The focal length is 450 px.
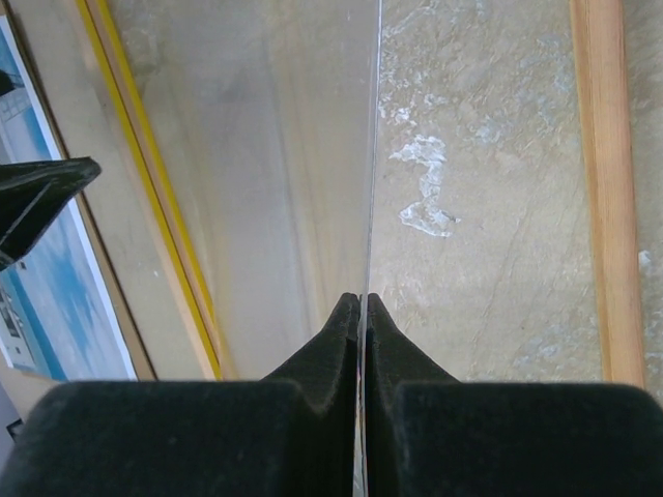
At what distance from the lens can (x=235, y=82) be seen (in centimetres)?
30.0

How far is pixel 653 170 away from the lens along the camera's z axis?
0.646 feet

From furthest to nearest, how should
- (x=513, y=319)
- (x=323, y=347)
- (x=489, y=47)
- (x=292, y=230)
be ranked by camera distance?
(x=292, y=230) > (x=513, y=319) > (x=489, y=47) > (x=323, y=347)

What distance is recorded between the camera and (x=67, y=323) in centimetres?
53.2

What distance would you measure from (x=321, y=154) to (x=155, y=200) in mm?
167

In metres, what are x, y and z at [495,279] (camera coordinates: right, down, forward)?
(0.096, 0.018, 0.255)

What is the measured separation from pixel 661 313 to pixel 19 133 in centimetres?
53.1

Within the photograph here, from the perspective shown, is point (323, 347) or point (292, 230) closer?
point (323, 347)

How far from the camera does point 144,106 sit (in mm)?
350

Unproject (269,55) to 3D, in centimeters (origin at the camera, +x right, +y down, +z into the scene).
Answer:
(-3.7, -11.8, 28.0)

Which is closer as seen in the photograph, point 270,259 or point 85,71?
point 270,259

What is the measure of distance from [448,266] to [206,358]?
0.251 meters

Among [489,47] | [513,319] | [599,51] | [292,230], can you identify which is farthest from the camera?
[292,230]

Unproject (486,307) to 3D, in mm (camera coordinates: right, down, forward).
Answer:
(93, 35, 264)

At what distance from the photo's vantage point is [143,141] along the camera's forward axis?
0.364 metres

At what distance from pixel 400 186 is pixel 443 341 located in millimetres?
104

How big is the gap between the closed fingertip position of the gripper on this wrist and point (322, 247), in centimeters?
16.4

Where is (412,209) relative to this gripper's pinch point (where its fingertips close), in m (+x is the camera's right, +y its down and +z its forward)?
(0.039, -0.041, 0.118)

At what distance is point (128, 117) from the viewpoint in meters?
0.363

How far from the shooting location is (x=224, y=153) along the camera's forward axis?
1.071 ft

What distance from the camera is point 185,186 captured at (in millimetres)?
358

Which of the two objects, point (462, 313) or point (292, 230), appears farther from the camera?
point (292, 230)

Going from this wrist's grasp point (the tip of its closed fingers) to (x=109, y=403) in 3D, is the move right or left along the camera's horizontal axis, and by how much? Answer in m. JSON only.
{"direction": "left", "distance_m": 0.026}

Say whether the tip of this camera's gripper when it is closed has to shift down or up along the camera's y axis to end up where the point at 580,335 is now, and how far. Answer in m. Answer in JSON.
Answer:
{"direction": "down", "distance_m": 0.031}

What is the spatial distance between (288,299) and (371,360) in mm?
260

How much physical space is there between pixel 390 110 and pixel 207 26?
0.447ft

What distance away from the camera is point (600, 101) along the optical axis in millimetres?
196
